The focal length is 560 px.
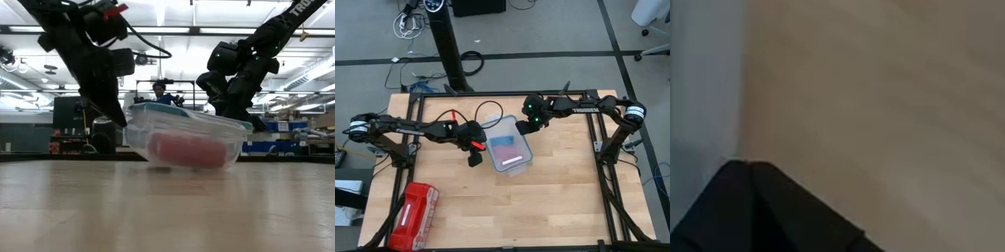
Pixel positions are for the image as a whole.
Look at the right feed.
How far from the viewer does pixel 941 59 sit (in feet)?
0.50

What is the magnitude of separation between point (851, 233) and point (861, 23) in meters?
0.09

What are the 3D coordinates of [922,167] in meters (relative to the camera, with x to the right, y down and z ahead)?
(0.021, 0.011, 0.160)

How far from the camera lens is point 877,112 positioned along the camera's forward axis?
0.16m

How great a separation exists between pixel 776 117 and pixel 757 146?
0.039 feet

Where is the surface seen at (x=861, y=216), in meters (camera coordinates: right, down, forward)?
(0.006, 0.026, 0.169)

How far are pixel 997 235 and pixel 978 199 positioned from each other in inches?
0.40

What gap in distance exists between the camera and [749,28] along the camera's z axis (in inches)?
6.59

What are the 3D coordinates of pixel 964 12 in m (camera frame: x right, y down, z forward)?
(0.030, -0.028, 0.148)

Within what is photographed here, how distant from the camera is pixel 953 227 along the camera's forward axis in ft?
0.53

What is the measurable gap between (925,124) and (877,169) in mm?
19

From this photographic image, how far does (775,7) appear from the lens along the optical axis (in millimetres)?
163

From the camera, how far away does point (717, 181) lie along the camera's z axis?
94mm

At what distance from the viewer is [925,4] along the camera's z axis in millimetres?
151

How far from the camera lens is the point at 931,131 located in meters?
0.16

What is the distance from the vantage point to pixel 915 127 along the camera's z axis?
6.24 inches
